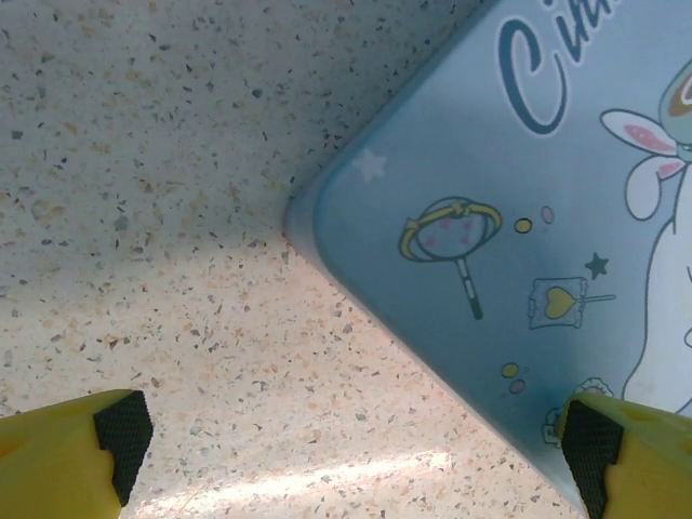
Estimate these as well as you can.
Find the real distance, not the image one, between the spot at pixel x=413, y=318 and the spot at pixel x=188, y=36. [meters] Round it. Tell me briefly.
The spot at pixel x=413, y=318 and the spot at pixel x=188, y=36 are 0.12 m apart.

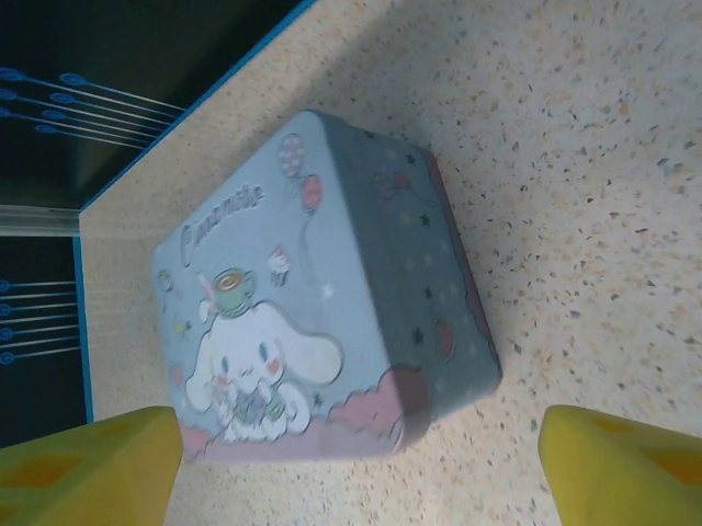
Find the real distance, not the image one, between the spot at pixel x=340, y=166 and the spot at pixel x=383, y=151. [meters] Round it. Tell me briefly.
The spot at pixel x=340, y=166 and the spot at pixel x=383, y=151 are 0.03 m apart.

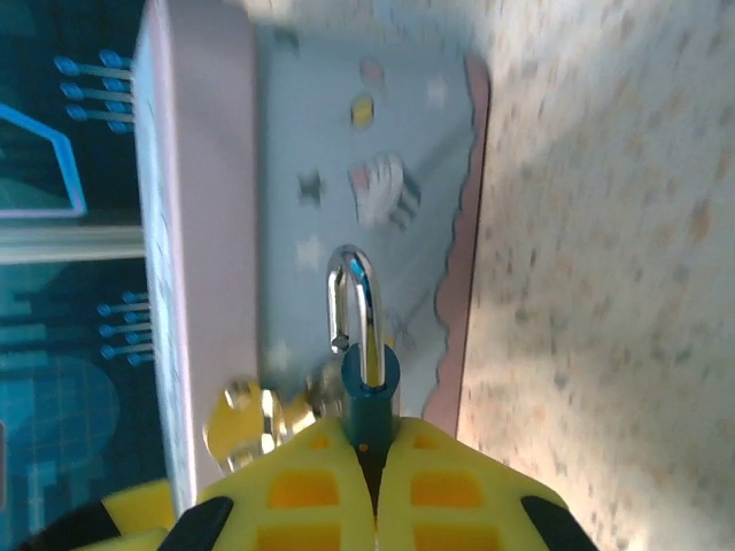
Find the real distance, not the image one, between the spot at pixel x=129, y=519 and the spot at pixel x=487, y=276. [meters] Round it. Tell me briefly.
The spot at pixel x=129, y=519 and the spot at pixel x=487, y=276 are 0.24 m apart.

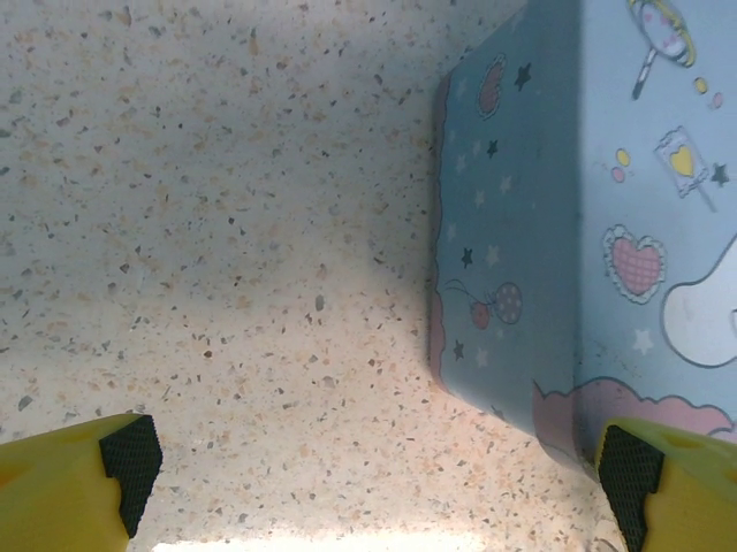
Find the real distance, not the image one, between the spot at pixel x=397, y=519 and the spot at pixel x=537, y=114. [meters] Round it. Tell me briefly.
The spot at pixel x=397, y=519 and the spot at pixel x=537, y=114 are 0.15 m apart.

